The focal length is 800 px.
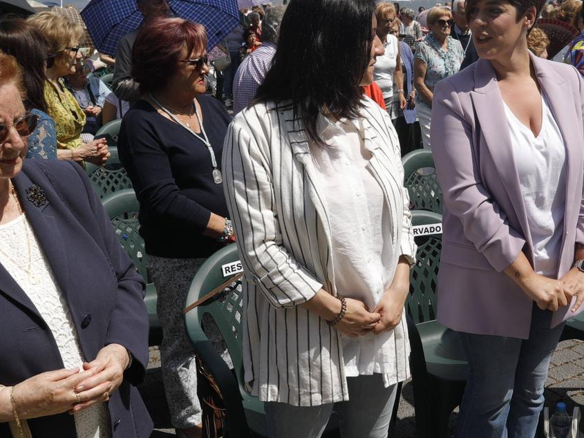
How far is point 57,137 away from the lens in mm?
4422

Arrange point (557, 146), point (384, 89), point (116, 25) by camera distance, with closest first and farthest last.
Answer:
point (557, 146), point (116, 25), point (384, 89)

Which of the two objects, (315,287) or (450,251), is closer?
(315,287)

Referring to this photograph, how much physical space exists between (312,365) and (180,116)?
1.48 metres

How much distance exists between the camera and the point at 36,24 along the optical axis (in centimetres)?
469

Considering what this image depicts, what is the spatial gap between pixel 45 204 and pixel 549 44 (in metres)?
5.71

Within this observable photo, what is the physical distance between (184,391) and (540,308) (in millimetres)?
1732

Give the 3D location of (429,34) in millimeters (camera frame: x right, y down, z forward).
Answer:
(1463, -1943, 8387)

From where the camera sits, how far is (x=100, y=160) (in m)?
4.54

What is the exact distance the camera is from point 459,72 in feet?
9.20

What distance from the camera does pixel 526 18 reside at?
2.80 meters

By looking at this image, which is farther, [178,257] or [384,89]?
[384,89]

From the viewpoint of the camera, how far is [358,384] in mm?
2584

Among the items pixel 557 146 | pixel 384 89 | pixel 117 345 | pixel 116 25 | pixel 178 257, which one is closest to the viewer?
pixel 117 345

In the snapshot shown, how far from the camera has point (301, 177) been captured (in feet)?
7.85

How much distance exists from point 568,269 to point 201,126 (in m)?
1.68

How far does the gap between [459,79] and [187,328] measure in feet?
4.41

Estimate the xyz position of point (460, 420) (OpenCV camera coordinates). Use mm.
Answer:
(675, 806, 3107)

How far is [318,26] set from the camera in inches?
92.6

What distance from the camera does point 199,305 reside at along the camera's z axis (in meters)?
3.07

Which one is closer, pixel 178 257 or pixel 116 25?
pixel 178 257

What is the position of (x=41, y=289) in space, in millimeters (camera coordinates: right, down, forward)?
(-634, 183, 2147)

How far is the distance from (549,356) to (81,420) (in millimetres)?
1746
